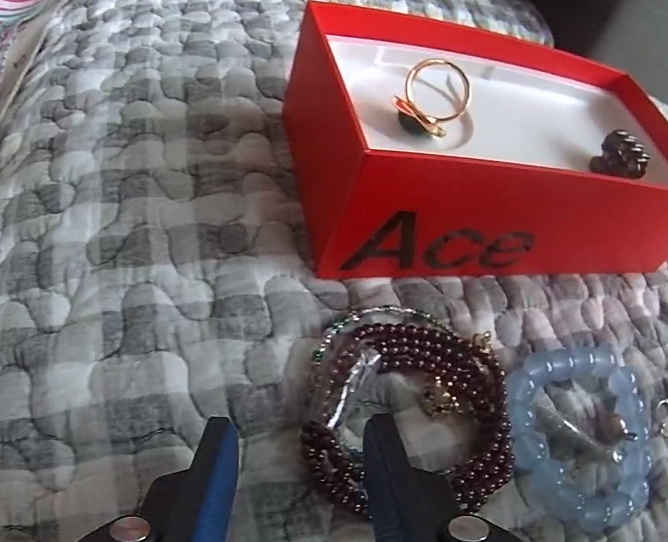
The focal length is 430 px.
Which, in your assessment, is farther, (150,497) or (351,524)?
(351,524)

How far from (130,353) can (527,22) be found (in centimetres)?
46.7

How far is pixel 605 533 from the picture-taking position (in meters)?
0.14

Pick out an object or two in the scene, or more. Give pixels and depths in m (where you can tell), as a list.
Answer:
- black hair clip (620, 151): 0.195 m
- light blue bead bracelet (578, 442)
- dark red bead bracelet (409, 406)
- gold ring (435, 96)

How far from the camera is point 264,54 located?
253 mm

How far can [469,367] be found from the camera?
0.17m

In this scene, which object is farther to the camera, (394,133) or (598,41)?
(598,41)

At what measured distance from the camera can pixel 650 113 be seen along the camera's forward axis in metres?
0.22

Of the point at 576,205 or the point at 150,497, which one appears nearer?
the point at 150,497

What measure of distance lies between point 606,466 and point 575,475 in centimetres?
1.6

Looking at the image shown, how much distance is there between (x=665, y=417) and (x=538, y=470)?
7.8cm

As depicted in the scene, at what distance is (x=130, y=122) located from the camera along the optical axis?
0.20 meters

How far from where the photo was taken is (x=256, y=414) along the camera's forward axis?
0.14 meters

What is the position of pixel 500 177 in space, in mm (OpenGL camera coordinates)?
(51, 29, -150)

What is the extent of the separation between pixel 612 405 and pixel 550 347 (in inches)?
1.38

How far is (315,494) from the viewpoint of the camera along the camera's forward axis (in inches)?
5.08

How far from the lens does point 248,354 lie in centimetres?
15.1

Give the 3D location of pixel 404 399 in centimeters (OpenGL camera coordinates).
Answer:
(2.2, -4.0, -15.6)
